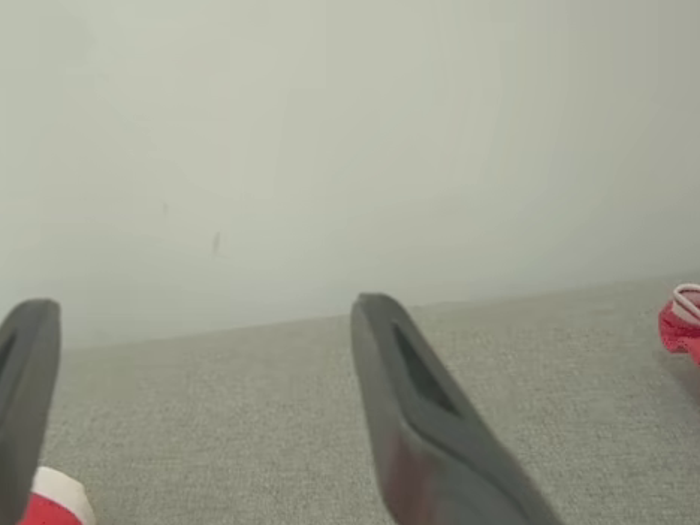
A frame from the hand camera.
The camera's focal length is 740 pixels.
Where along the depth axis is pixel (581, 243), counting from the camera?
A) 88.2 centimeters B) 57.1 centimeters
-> B)
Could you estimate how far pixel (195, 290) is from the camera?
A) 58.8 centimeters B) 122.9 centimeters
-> A)
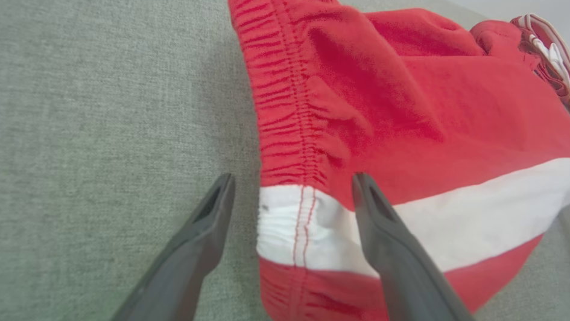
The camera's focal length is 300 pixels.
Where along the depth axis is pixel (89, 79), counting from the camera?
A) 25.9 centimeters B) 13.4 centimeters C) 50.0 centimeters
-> B)
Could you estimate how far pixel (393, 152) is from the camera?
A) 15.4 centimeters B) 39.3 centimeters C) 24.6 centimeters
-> A)
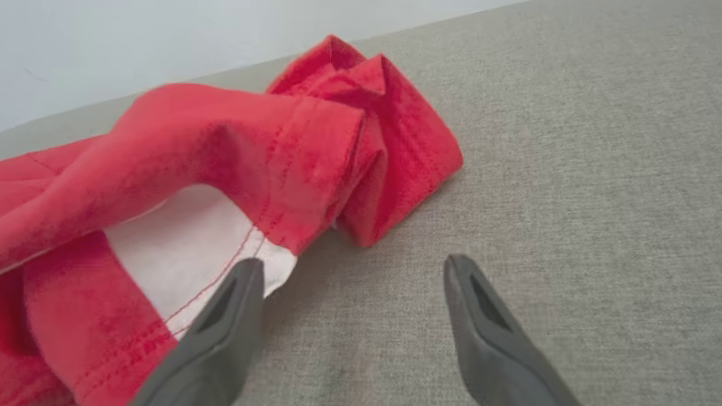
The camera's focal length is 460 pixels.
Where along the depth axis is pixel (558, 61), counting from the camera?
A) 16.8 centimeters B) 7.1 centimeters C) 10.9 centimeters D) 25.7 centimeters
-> D)
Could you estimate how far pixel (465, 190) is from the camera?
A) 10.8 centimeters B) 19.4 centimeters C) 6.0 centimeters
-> B)
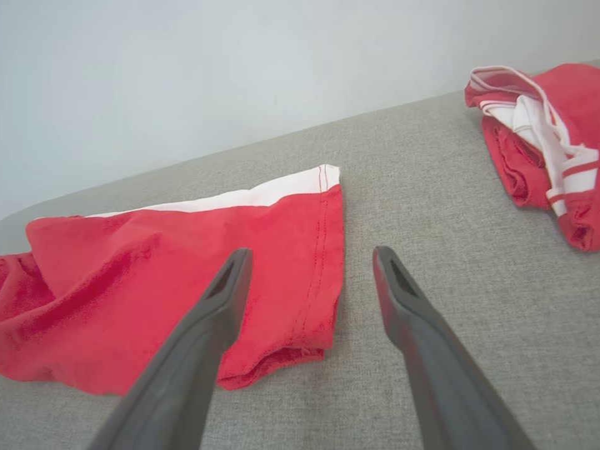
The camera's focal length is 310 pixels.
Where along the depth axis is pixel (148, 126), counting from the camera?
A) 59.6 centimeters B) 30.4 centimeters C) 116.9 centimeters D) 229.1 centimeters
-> A)
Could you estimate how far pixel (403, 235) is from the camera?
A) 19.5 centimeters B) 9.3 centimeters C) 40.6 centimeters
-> A)
